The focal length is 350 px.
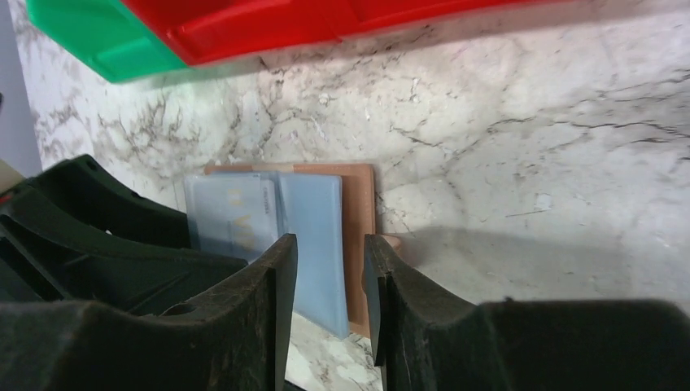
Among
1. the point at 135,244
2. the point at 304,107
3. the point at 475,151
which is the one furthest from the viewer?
the point at 304,107

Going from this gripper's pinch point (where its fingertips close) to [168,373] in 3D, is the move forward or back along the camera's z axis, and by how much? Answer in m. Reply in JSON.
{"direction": "back", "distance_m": 0.100}

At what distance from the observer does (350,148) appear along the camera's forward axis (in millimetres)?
206

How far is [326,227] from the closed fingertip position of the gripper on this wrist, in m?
0.057

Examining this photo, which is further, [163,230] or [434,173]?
[163,230]

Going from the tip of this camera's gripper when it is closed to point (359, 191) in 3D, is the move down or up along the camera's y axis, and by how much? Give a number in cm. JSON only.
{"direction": "up", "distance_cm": 2.2}

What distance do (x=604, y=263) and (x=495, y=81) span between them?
0.291 ft

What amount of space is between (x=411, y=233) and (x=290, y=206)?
0.081 m

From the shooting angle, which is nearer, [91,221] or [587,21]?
[587,21]

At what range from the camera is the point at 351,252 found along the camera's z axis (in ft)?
0.684

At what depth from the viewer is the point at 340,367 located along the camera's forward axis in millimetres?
243

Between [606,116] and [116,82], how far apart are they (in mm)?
345

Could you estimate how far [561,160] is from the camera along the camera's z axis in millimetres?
146

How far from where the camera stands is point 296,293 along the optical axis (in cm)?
23.5

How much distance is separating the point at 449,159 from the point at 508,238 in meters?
0.046

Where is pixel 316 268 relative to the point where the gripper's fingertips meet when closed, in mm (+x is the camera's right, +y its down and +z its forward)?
(-13, 25, 69)

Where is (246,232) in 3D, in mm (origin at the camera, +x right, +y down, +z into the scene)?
(-69, 23, 238)

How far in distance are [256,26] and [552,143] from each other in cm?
14.9

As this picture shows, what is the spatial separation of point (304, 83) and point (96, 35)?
0.192m

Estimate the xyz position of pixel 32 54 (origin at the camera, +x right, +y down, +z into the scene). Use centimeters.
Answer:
(-44.0, -19.9, 48.7)

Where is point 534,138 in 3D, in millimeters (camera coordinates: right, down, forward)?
(80, -26, 150)

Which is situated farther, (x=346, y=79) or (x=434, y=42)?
(x=346, y=79)

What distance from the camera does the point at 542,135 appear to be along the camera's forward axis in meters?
0.148

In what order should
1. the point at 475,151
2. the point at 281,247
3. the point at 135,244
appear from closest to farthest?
the point at 281,247 → the point at 475,151 → the point at 135,244

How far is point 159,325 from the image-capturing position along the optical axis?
42 millimetres

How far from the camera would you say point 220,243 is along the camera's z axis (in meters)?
0.242

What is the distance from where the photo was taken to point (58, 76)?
1.452ft
